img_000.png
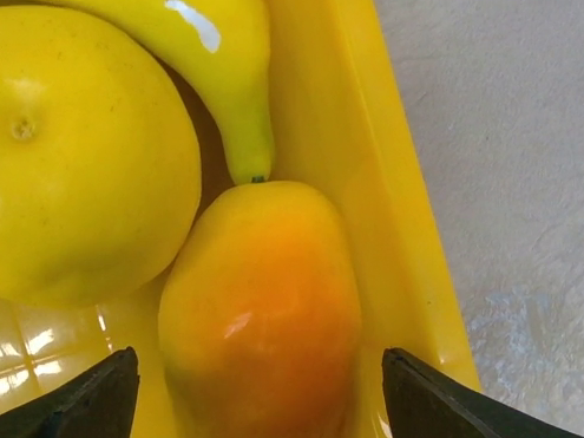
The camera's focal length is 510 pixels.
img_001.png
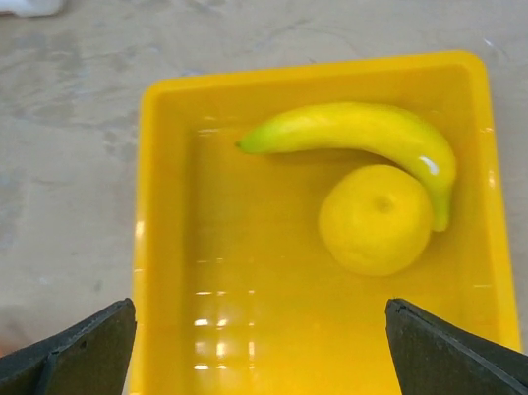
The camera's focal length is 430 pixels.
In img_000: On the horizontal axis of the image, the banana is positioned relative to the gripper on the left.
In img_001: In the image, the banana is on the right.
